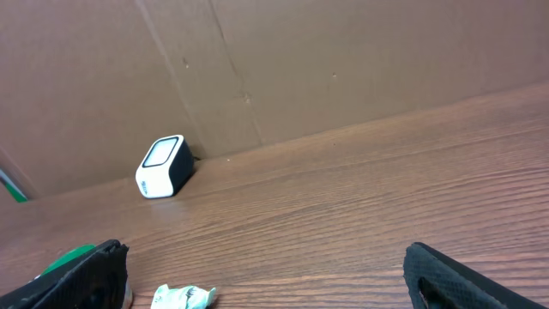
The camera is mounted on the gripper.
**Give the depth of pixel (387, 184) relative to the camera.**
Depth: 0.394 m.

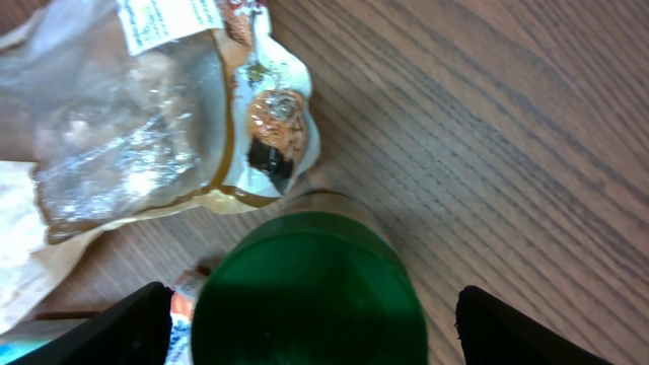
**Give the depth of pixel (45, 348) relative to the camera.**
Depth: 0.060 m.

